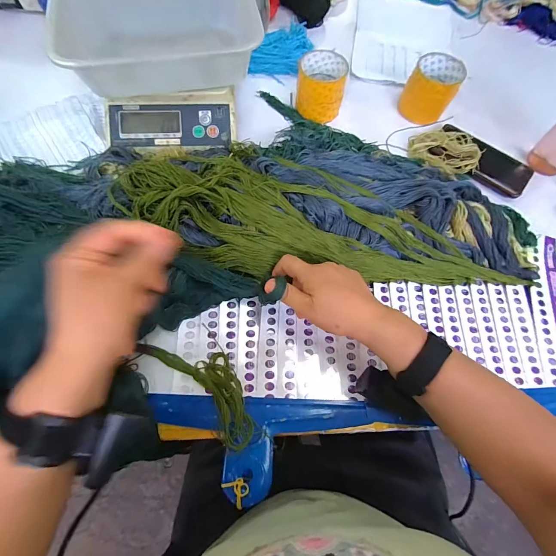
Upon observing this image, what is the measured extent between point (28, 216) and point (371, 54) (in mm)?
677

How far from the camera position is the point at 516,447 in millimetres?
256

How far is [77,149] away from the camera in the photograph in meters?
0.499

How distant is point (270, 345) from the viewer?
1.290 ft

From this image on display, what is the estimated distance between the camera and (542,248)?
45.8cm

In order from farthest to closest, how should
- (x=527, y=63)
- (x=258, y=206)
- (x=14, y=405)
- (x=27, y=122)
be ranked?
(x=527, y=63) > (x=27, y=122) > (x=258, y=206) > (x=14, y=405)

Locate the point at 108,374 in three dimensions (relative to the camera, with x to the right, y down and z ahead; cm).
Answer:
(-14.4, 8.1, 26.0)

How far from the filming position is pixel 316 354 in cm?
39.6

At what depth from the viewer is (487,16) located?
0.713 m

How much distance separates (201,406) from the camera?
36.1 cm

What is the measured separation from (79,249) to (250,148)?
0.313 m

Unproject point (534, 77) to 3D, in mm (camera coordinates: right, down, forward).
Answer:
(579, -452, 690)

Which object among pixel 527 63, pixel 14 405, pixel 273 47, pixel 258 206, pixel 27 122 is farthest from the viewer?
pixel 527 63

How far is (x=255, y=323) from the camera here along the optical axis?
0.404m

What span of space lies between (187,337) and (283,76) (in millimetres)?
523

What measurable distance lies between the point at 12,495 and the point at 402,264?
448 millimetres

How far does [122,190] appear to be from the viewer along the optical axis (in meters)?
0.408

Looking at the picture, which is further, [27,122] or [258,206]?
[27,122]

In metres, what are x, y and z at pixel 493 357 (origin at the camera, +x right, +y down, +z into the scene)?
(0.284, 0.105, 0.404)

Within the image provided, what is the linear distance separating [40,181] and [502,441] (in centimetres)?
64.4

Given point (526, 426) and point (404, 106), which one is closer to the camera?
point (526, 426)

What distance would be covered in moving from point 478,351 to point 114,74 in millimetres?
630
